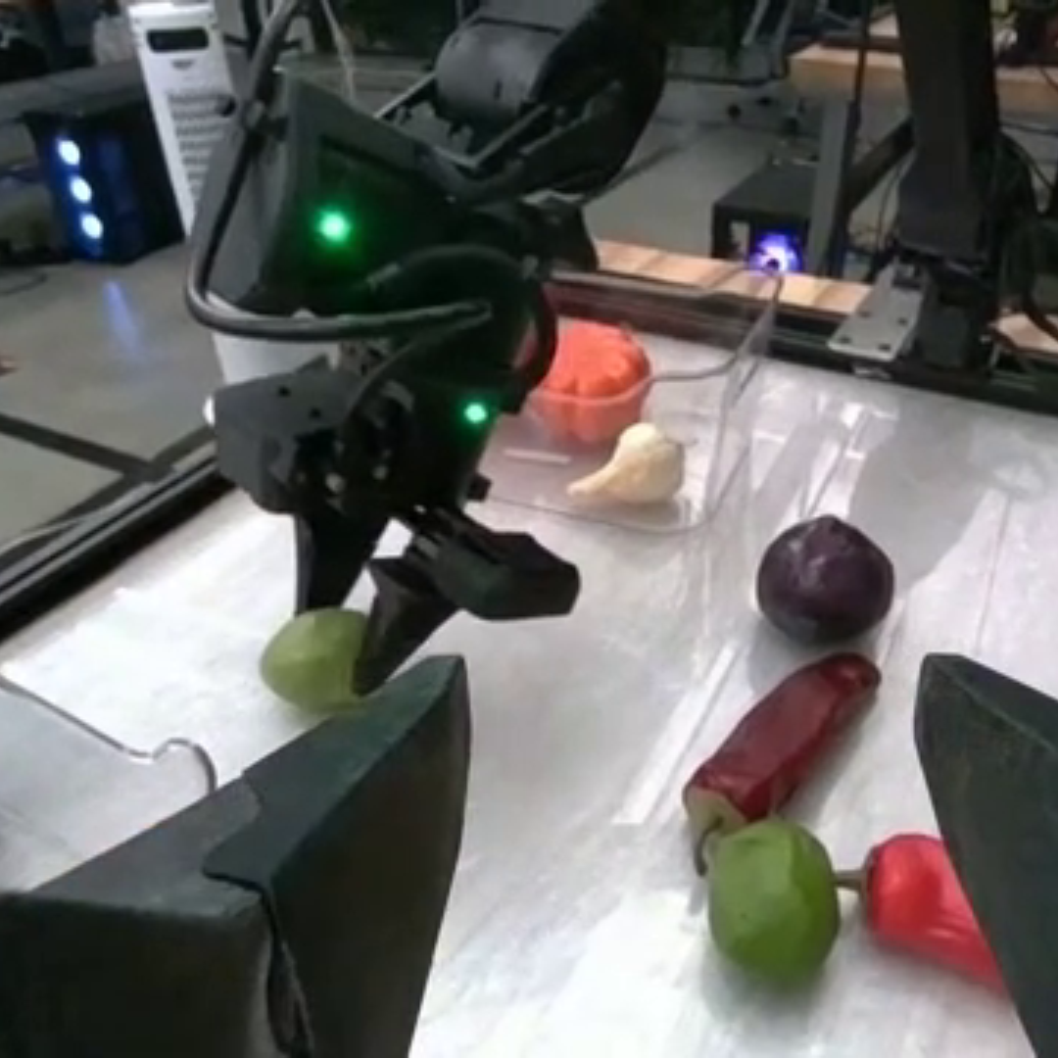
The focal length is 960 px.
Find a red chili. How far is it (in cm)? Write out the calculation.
Position in the image: (745, 783)
Endpoints: (744, 715), (810, 773)
Apparent span = √((810 - 744)² + (773 - 715)²) = 88 px
Physical span ≈ 3.5 cm
Distance = focal length × physical span / apparent span = 960 × 3.5 / 88 = 38.2 cm
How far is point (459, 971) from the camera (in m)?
0.339
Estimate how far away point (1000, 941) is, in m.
0.088
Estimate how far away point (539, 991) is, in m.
0.332
